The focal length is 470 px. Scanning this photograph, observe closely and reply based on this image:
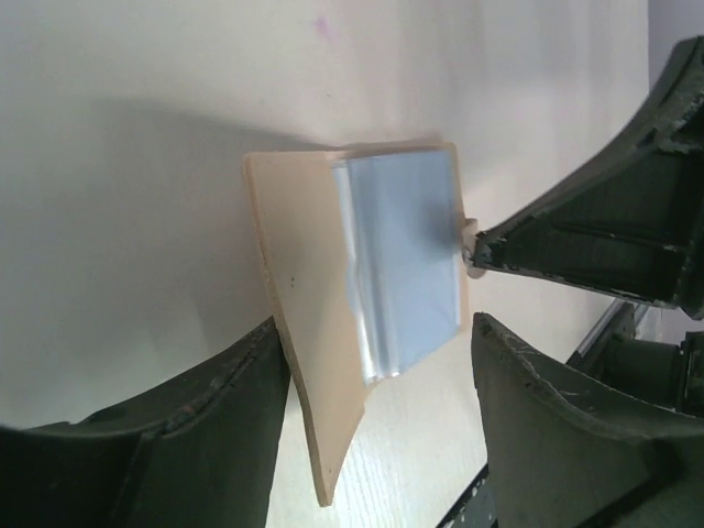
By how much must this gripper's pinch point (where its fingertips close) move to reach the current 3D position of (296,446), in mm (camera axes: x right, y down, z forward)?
(-31, 53, 37)

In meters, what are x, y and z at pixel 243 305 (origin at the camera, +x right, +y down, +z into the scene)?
(-0.037, 0.014, 0.166)

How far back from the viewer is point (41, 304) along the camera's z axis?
12.3 cm

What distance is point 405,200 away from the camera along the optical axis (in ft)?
0.726

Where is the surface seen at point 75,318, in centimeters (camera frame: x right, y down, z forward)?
(-7.2, 1.4, 12.9)

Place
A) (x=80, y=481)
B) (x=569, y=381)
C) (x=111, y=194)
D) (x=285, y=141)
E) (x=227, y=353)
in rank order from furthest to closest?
(x=285, y=141) → (x=111, y=194) → (x=227, y=353) → (x=569, y=381) → (x=80, y=481)

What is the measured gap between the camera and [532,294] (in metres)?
0.346

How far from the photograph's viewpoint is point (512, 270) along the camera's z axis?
0.668 feet

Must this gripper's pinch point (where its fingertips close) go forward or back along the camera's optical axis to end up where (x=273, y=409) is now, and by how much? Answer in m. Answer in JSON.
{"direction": "back", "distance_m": 0.027}

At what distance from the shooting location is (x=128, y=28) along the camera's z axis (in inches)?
5.29

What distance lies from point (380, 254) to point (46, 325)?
125mm

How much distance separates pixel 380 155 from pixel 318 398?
0.112 m

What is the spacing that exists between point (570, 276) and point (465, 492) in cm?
16.4

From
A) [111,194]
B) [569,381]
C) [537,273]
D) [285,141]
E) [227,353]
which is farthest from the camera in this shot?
[537,273]

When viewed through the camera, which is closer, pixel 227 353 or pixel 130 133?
pixel 227 353

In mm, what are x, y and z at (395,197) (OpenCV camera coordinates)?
(20, -30, 216)

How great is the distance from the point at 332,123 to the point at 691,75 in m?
0.135

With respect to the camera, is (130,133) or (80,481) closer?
(80,481)

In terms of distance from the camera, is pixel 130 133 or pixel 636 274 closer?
pixel 130 133

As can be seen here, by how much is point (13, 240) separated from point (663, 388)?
1.595 feet

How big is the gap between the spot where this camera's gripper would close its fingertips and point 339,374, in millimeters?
32

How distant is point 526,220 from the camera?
195mm

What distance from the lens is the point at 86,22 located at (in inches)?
5.01

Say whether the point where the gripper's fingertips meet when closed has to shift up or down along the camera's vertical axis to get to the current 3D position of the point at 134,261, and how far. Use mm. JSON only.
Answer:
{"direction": "up", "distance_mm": 19}

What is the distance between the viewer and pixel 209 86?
15.2 centimetres

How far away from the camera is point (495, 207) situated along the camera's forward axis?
0.967 ft

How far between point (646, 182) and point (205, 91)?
6.46 inches
